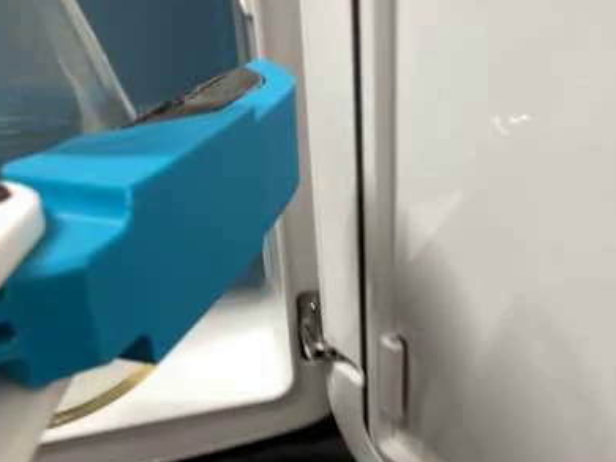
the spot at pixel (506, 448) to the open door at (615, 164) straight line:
100 mm
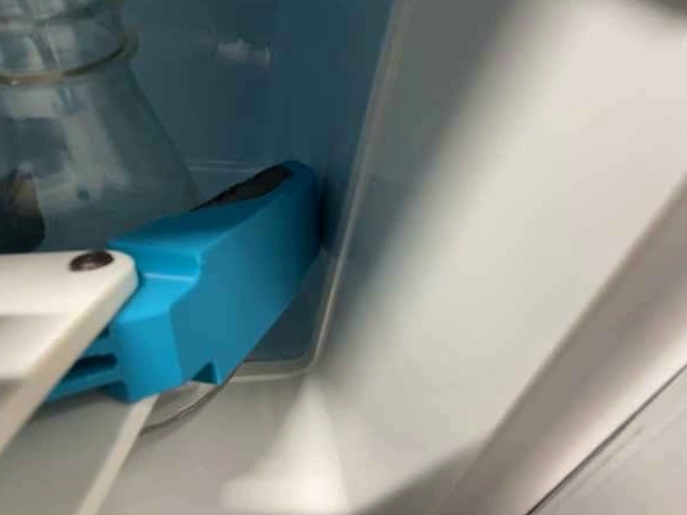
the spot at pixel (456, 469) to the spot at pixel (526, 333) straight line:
37 mm
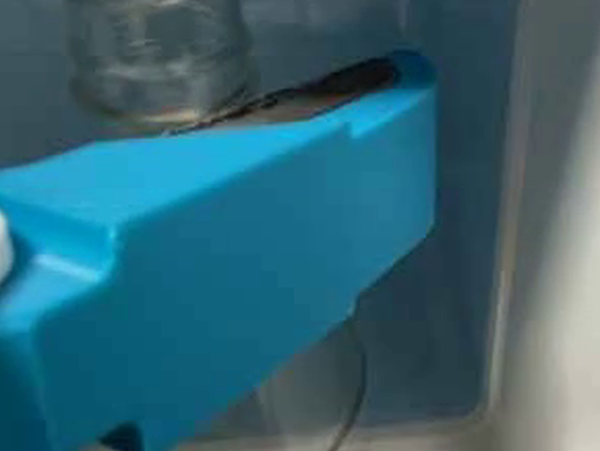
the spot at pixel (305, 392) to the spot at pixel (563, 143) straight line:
114 mm
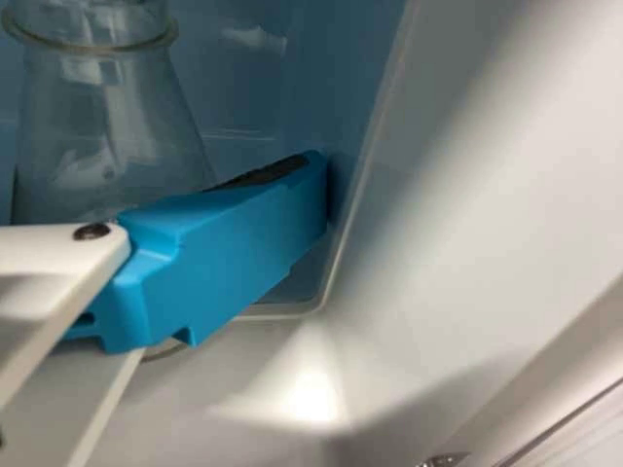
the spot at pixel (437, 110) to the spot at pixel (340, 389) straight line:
101 mm
